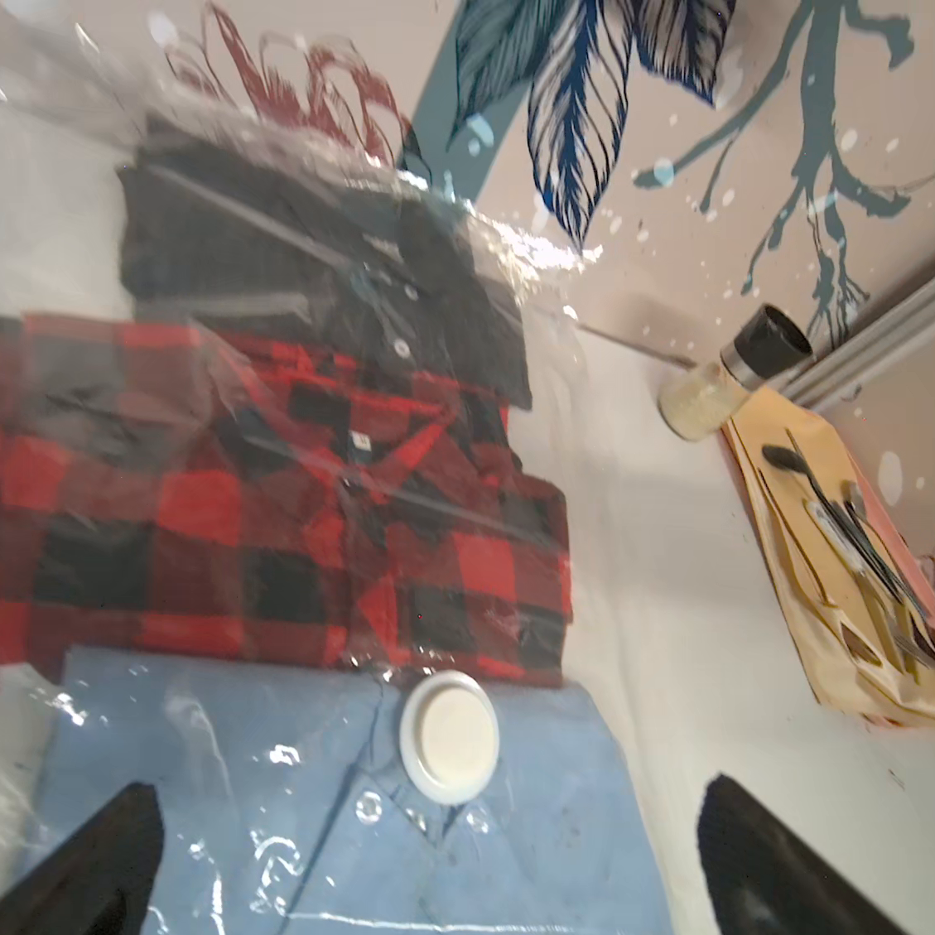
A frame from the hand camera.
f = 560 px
From the tips of the fingers, how far forward along the approach axis is the plaid shirt at 200,494? [cm] Round it. Number only.
17
My fingers vs the plaid shirt at 200,494: how far apart, left to right? [cm] Round it.
left: 11
